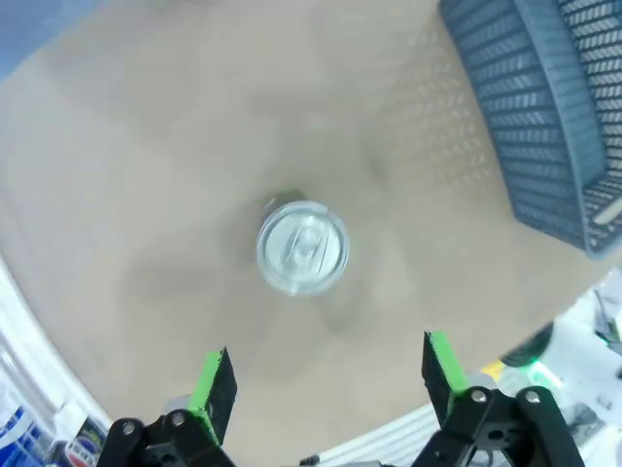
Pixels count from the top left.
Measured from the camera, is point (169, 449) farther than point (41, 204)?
No.
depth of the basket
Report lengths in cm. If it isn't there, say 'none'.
About 24.4 centimetres.
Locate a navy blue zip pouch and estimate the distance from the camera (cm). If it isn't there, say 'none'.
none
